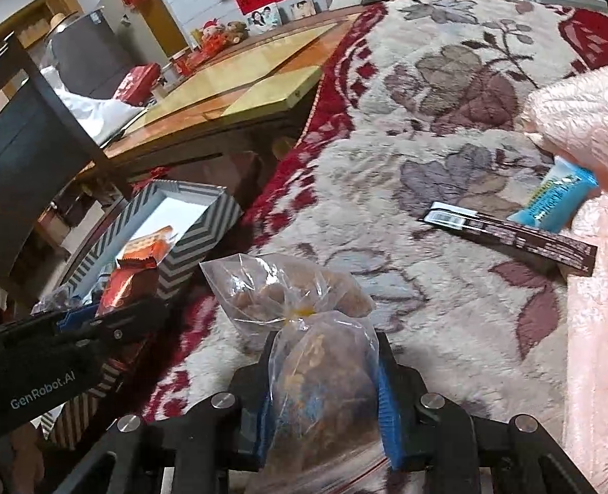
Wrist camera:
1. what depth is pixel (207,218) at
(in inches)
Roughly 11.6 inches from the viewpoint.
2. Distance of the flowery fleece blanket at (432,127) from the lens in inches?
Roughly 13.8 inches from the viewpoint.
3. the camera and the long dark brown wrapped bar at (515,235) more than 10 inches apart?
no
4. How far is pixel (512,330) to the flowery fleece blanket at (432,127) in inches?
Best guess: 10.8 inches.
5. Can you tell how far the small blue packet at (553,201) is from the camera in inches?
The camera is 7.0 inches from the small blue packet at (553,201).
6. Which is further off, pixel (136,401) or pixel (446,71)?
I think pixel (446,71).
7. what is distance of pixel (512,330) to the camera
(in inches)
Around 6.6 inches.
